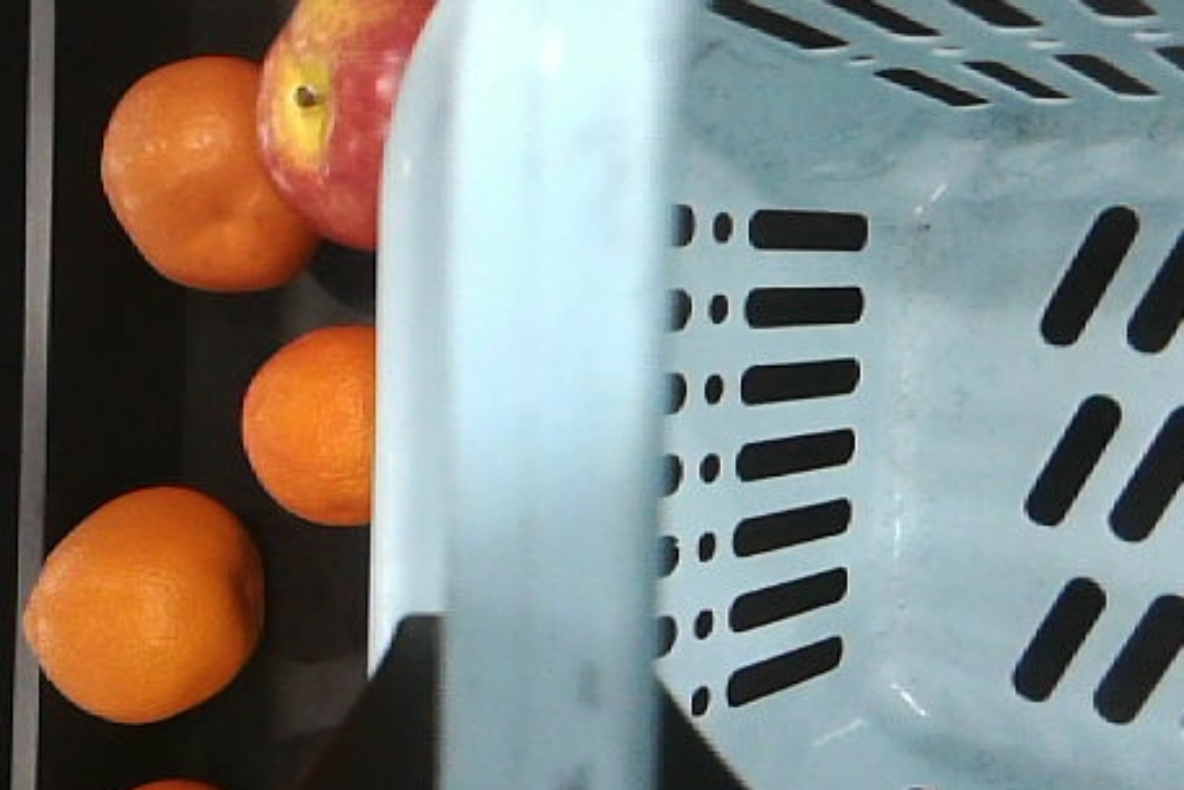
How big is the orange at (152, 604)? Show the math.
Real span ≈ 9.4 cm
Edges: (64, 693), (238, 519)
Apparent span = √((238 − 64)² + (693 − 519)²) = 246 px
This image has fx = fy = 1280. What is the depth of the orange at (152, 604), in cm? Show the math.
Depth = focal length × real span ÷ apparent span = 1280 × 9.4 ÷ 246 = 48.9 cm
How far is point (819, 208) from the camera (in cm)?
28.2
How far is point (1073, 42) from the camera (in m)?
0.21
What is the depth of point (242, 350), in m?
0.57
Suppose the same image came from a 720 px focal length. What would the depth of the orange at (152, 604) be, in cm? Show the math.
Depth = focal length × real span ÷ apparent span = 720 × 9.4 ÷ 246 = 27.5 cm
